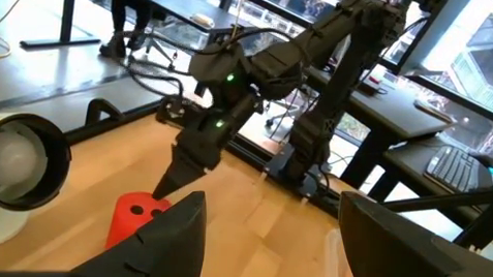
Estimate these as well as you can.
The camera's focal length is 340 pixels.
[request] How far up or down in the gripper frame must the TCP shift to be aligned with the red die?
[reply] down 18.9 cm
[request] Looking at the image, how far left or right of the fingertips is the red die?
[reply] left 15.7 cm
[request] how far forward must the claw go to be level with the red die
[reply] approximately 32.6 cm
